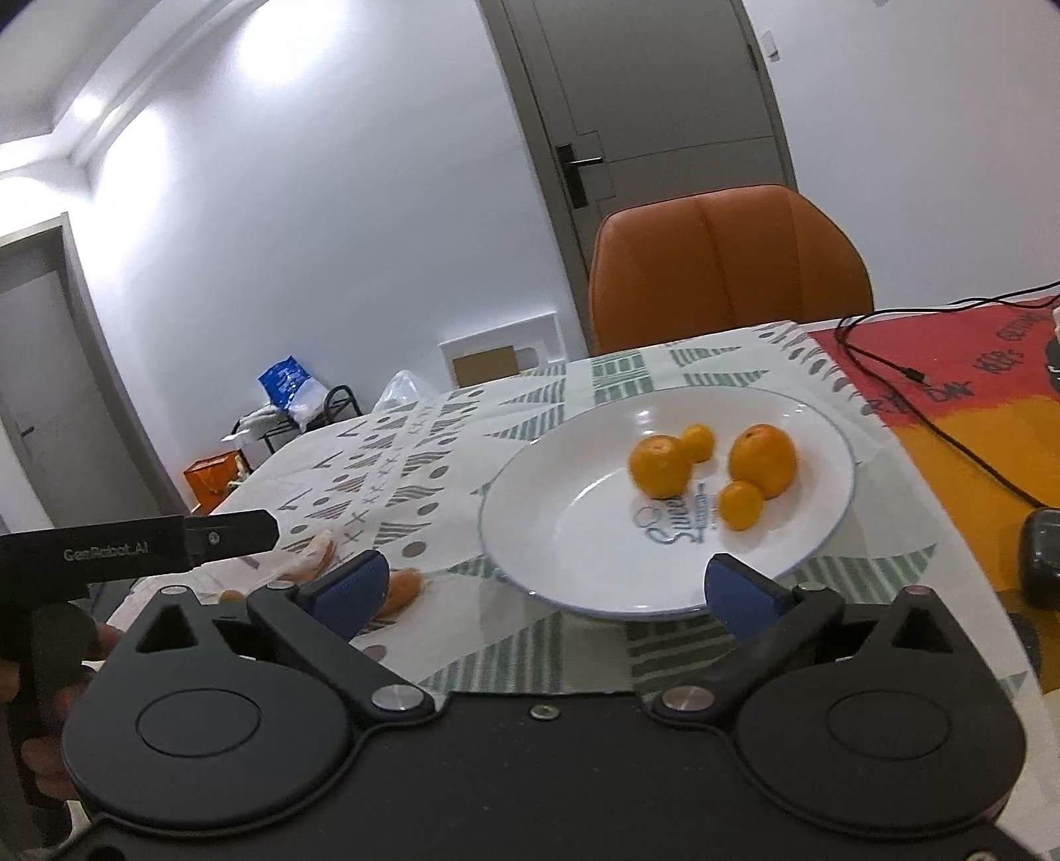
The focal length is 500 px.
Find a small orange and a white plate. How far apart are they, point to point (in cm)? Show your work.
Small orange: at (660, 464), depth ≈ 28.2 cm
White plate: at (564, 521), depth ≈ 29.6 cm
Offset in the image plane ≈ 6.5 cm
Depth offset = 29.6 - 28.2 = 1.4 cm
Straight-line distance = sqrt(offset in the image plane^2 + depth offset^2) = sqrt(6.5^2 + 1.4^2) = 6.6 cm
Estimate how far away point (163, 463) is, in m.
2.177
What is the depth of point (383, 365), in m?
1.905
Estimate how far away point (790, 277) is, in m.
0.709
